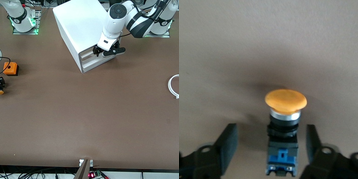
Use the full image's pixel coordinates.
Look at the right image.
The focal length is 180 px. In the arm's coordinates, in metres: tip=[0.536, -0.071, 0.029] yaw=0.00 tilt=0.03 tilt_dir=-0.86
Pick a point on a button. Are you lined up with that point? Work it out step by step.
Button: pixel (284, 131)
Spot straight below the gripper: (272, 129)
Offset right in the image ≈ 0.010 m
Offset up in the image ≈ -0.001 m
Image right, in the arm's axes = (cos(yaw), sin(yaw)) = (cos(0.00), sin(0.00)) = (1.000, 0.000)
Image up, in the arm's axes = (-sin(yaw), cos(yaw)) = (0.000, 1.000)
Move = offset right × image right + offset up × image up = 0.010 × (1.000, 0.000) + (-0.001) × (0.000, 1.000) = (0.010, -0.001) m
New position = tip + move = (0.536, -0.071) + (0.010, -0.001) = (0.546, -0.072) m
Distance to move = √(0.010² + (-0.001)²) = 0.010 m
Lined up (within 0.02 m)? 0.010 < 0.02, so yes
